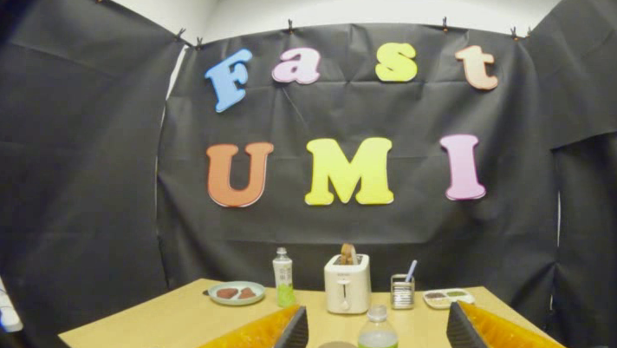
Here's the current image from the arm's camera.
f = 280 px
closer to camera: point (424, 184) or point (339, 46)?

Point (424, 184)

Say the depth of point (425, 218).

972 mm

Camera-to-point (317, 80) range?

1206 mm

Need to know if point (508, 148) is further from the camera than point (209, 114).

No

